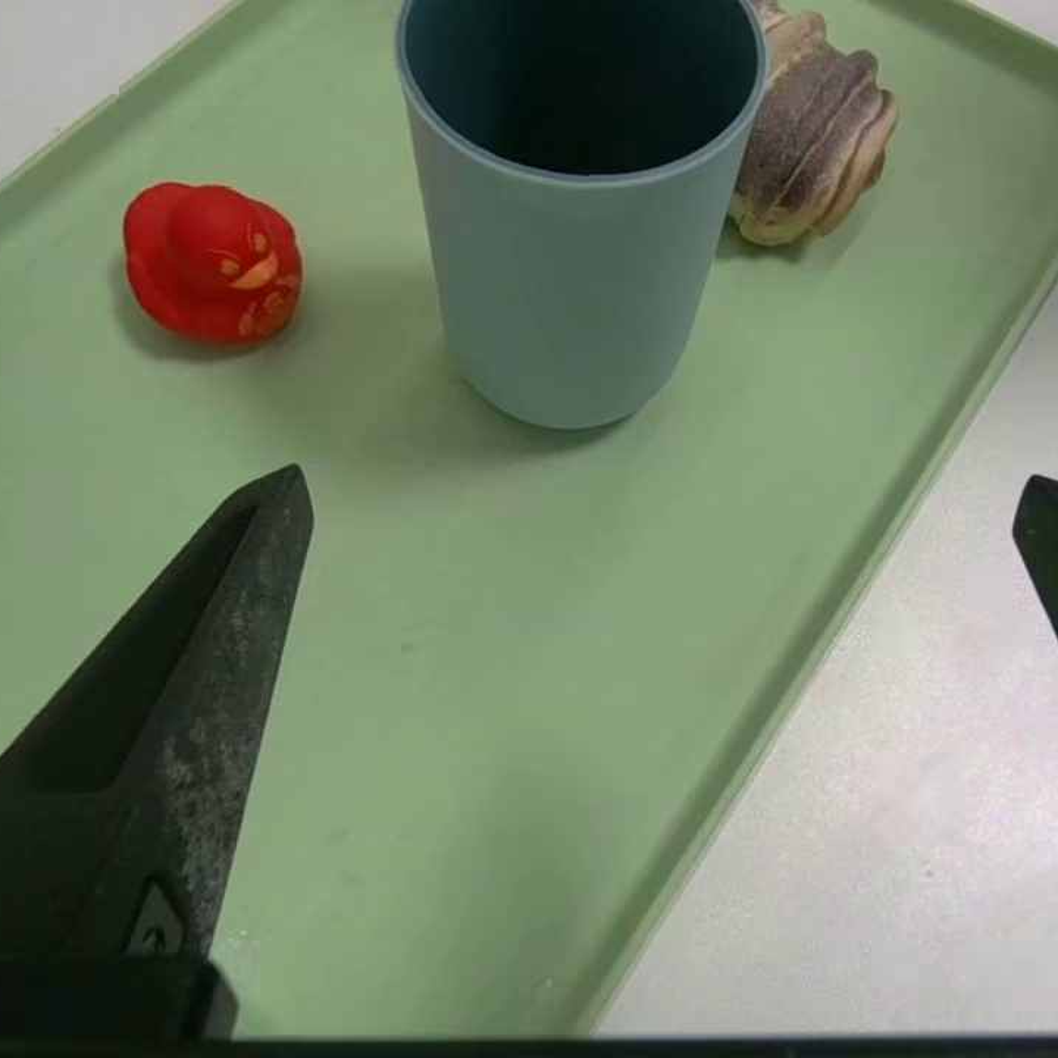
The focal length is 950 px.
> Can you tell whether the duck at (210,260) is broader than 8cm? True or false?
False.
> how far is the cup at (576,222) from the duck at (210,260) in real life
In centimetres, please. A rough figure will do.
11
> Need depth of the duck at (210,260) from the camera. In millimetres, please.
240
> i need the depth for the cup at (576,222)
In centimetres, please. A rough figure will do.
18
